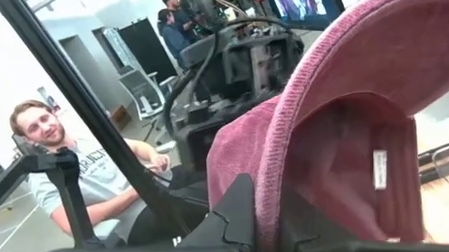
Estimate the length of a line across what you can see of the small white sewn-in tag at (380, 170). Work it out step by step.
Actual size ≈ 2.2 cm
Edges: (380, 150), (380, 190)
Size in the image = 190 - 150 = 40 px
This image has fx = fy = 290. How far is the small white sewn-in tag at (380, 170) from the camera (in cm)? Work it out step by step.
Distance from the camera = focal length × actual size / size in the image = 290 × 2.2 / 40 = 15.9 cm
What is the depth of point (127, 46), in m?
4.75
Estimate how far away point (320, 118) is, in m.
0.16
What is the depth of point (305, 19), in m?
1.04
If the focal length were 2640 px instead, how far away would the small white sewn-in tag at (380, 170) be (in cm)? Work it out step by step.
Distance from the camera = focal length × actual size / size in the image = 2640 × 2.2 / 40 = 145.2 cm
